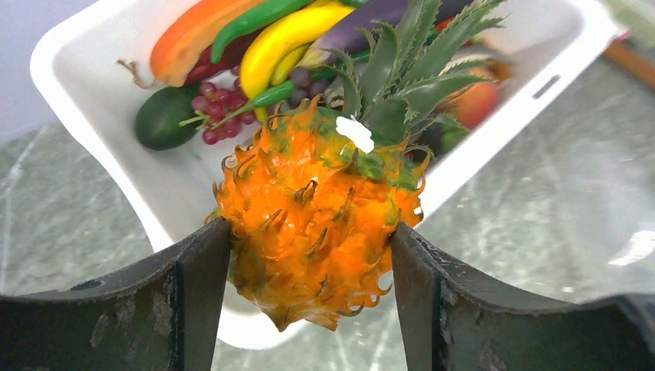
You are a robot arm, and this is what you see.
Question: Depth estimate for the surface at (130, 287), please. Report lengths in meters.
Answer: Somewhere near 0.075 meters.

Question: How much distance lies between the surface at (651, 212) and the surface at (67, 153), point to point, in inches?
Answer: Estimated: 27.8 inches.

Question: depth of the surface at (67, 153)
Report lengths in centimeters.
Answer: It's roughly 40.1 centimeters from the lens.

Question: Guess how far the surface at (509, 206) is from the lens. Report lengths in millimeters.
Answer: Roughly 391 millimeters from the viewpoint.

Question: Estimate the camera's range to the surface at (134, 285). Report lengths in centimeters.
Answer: About 7.6 centimeters from the camera.

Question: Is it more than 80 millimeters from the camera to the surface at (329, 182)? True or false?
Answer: true

